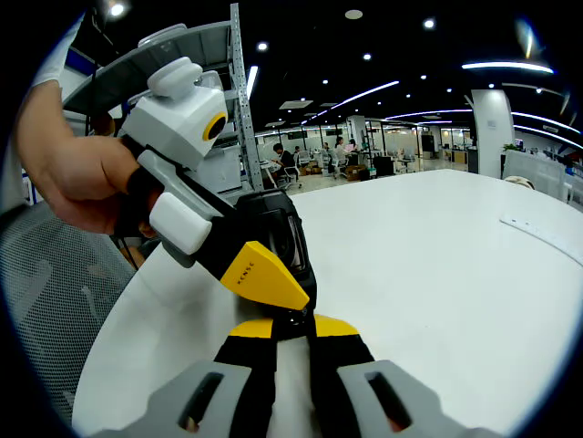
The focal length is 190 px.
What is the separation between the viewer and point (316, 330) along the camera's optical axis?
84 mm

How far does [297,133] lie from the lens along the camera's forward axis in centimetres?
540.2

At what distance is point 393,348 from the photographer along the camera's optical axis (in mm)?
89

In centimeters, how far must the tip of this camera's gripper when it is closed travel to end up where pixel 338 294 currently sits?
4.0

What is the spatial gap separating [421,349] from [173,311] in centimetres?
20.5

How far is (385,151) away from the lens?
484.0 centimetres

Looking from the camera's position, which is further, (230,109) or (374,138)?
(374,138)

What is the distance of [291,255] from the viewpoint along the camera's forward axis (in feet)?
0.40

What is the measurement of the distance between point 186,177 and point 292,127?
6008 millimetres

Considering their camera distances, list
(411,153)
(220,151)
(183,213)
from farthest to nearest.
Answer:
(411,153) > (220,151) > (183,213)

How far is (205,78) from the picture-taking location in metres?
0.79

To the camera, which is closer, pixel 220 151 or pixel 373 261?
pixel 373 261

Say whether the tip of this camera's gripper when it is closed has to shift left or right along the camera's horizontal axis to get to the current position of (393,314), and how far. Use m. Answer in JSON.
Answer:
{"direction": "right", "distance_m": 0.066}

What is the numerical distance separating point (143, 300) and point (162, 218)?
16.6 centimetres

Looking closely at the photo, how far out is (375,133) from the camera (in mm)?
5058

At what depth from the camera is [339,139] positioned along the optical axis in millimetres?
5003

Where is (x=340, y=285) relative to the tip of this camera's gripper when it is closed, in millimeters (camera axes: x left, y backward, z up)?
(-35, -34, 11)

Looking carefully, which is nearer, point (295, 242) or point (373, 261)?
point (295, 242)

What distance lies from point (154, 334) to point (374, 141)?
6157 mm

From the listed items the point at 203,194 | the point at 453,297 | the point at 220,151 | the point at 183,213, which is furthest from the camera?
the point at 220,151

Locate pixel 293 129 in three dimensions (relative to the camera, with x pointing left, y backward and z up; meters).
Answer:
(0.026, -5.374, 2.954)

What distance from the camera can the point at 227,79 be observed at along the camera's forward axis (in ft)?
8.49

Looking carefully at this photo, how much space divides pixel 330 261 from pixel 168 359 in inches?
6.98

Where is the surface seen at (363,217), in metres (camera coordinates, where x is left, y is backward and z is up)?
(-0.109, -0.296, 0.014)

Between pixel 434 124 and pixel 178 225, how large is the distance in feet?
24.38

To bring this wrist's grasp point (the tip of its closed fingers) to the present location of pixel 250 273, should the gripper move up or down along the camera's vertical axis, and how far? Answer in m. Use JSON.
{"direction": "up", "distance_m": 0.038}

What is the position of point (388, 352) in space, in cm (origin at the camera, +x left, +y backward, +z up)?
(-5.6, -8.8, -7.6)
